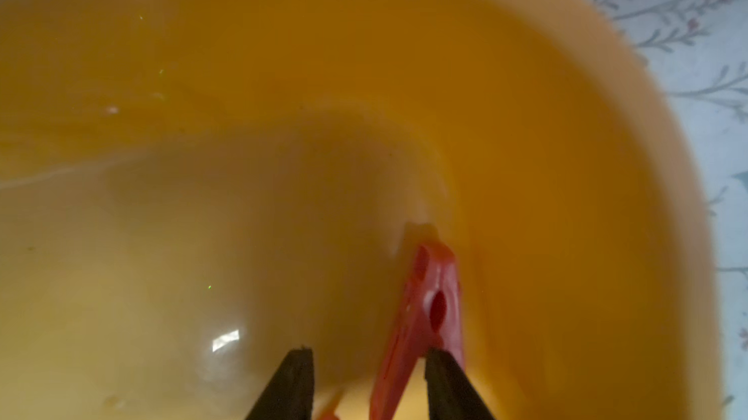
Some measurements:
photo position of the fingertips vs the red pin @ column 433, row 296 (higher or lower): lower
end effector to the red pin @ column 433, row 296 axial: 0.5 in
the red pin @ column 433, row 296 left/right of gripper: right
